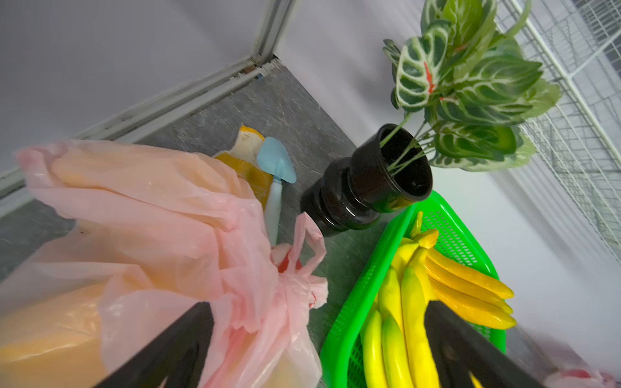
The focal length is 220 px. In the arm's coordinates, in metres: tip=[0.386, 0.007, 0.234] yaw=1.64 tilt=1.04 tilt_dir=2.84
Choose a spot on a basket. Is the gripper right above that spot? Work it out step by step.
Basket: at (346, 322)
Going straight down, the gripper lands at: (217, 310)
Gap right in the picture: about 0.124 m
Gap up in the picture: about -0.012 m
Picture right, in the arm's axes = (cos(yaw), sin(yaw)) = (cos(1.64), sin(1.64)) = (-0.069, 0.998)
Picture up, in the arm's axes = (-sin(yaw), cos(yaw)) = (-0.998, -0.069)
Move = gap right * picture right + gap up * picture up = 0.124 * (-0.069, 0.998) + (-0.012) * (-0.998, -0.069) = (0.003, 0.125) m
Goal = tip + move = (0.386, 0.007) + (0.003, 0.125) = (0.389, 0.132) m
Distance to move = sqrt(0.003^2 + 0.125^2) = 0.125 m
Lined up (within 0.02 m)? 0.125 >= 0.02, so no
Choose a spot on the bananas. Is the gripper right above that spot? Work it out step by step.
Bananas: at (403, 303)
Going straight down, the gripper lands at: (217, 310)
Gap right in the picture: about 0.216 m
Gap up in the picture: about 0.008 m
Picture right, in the arm's axes = (cos(yaw), sin(yaw)) = (cos(1.64), sin(1.64)) = (-0.069, 0.998)
Picture up, in the arm's axes = (-sin(yaw), cos(yaw)) = (-0.998, -0.069)
Move = gap right * picture right + gap up * picture up = 0.216 * (-0.069, 0.998) + 0.008 * (-0.998, -0.069) = (-0.023, 0.215) m
Goal = tip + move = (0.386, 0.007) + (-0.023, 0.215) = (0.363, 0.222) m
Distance to move = sqrt((-0.023)^2 + 0.215^2) = 0.216 m
Lined up (within 0.02 m)? 0.216 >= 0.02, so no
